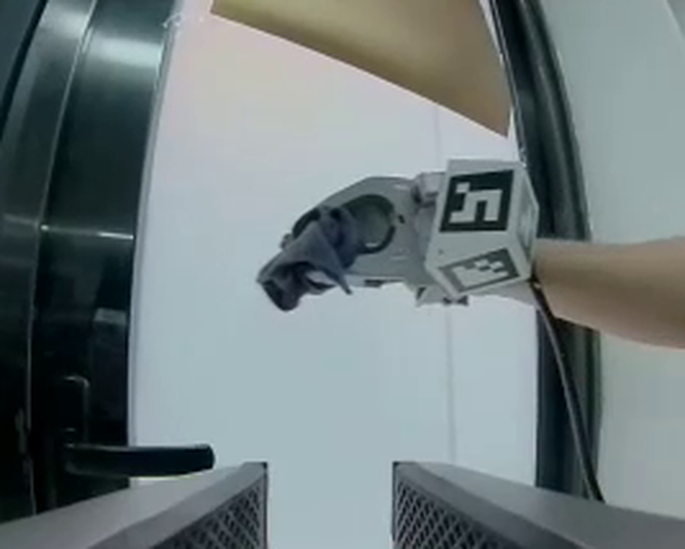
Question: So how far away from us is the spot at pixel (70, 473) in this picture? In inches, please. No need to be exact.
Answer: Approx. 10 in

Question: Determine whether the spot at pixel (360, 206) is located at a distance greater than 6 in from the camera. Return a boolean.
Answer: True

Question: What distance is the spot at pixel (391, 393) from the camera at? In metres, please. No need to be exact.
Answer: Approx. 0.48 m

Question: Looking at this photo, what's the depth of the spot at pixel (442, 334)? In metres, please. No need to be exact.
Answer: Approx. 0.54 m

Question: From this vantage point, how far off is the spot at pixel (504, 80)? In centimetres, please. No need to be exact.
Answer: Approx. 74 cm

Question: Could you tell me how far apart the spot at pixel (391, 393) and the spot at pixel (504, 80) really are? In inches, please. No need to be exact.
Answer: Approx. 26 in

